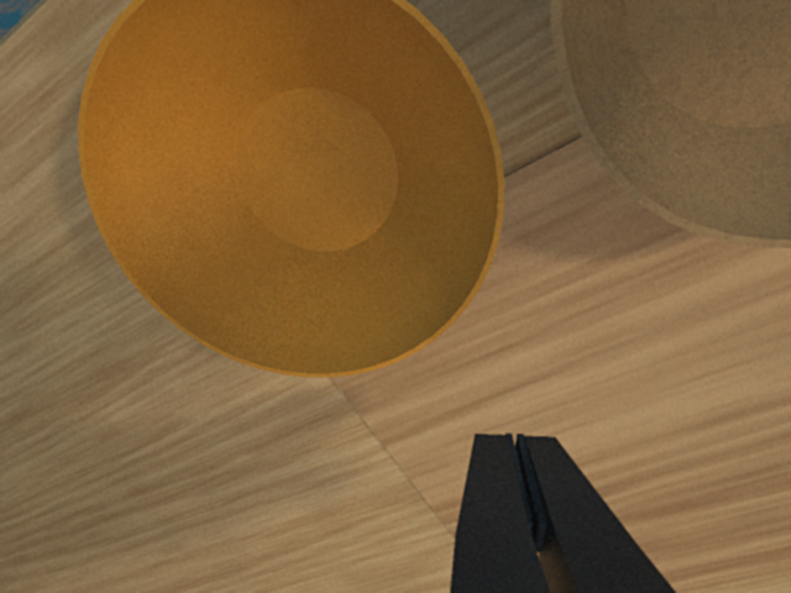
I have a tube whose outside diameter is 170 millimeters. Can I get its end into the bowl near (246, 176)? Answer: No
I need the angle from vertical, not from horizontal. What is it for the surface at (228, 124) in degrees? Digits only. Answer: 49
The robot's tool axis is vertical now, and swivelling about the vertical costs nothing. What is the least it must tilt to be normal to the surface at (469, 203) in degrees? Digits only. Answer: 50
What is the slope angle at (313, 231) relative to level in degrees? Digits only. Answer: 0
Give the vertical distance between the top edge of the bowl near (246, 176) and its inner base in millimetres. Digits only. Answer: 30
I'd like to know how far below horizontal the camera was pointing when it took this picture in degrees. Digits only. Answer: 61
